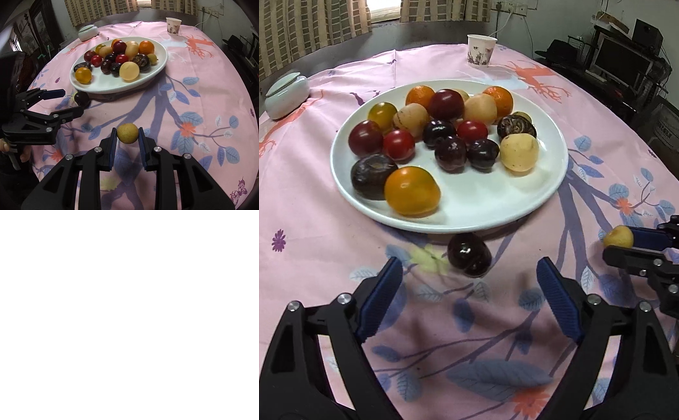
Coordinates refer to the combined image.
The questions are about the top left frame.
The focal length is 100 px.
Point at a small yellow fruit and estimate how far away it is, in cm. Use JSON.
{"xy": [128, 133], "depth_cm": 10.4}
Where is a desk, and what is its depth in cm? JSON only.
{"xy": [210, 84], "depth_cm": 15.7}
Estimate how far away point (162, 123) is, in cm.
14.5
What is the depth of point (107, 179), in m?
0.11
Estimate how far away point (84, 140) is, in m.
0.15
